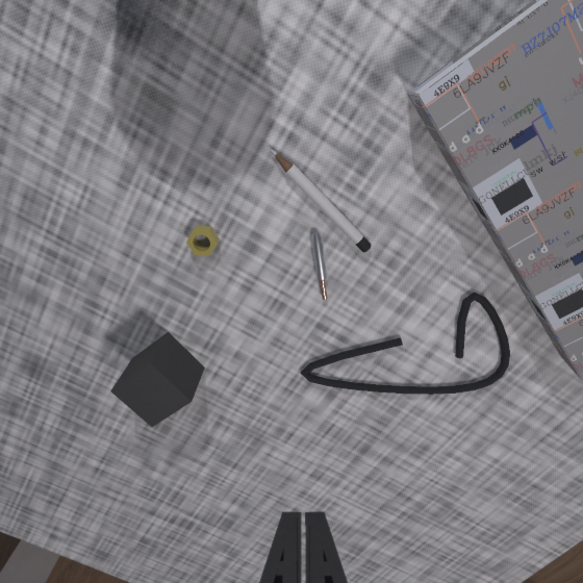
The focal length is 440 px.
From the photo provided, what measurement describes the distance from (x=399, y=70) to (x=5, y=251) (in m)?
0.311

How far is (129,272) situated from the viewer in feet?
1.125

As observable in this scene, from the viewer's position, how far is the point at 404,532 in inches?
17.93

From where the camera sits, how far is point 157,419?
1.142ft

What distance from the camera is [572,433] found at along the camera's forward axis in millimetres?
388

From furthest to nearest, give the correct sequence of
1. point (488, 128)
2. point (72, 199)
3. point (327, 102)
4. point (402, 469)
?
point (402, 469)
point (72, 199)
point (327, 102)
point (488, 128)

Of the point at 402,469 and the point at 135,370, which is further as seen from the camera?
the point at 402,469

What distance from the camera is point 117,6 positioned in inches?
10.47

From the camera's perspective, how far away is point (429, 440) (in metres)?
0.400

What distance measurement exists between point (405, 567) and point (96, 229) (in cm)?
46.1

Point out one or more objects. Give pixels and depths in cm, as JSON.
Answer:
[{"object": "pen", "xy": [323, 203], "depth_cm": 30.3}, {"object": "nut", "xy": [197, 246], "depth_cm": 32.5}, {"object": "plug", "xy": [320, 262], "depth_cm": 32.3}, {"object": "cube", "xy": [159, 380], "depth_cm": 33.1}]

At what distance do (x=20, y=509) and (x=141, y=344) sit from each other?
0.879 feet

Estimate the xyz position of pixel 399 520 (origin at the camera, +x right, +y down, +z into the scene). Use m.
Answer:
(0.108, 0.230, 0.448)

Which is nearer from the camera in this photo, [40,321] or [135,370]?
[135,370]

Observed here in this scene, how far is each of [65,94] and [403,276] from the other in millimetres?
262

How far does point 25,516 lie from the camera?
47.7 cm

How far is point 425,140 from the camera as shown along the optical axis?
0.949ft

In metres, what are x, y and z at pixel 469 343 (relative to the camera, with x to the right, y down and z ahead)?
(0.141, 0.041, 0.354)
